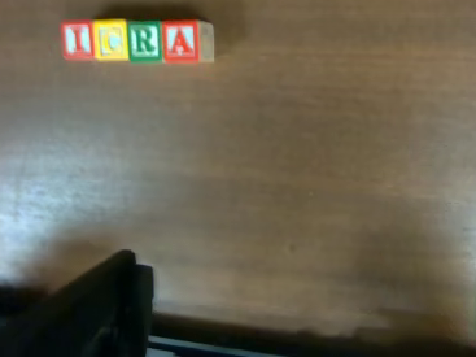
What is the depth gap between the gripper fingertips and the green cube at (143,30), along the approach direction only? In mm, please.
255
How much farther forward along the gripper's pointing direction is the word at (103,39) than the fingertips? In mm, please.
259
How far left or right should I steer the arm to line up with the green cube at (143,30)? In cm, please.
left 11.8
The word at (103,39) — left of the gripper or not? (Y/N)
Y
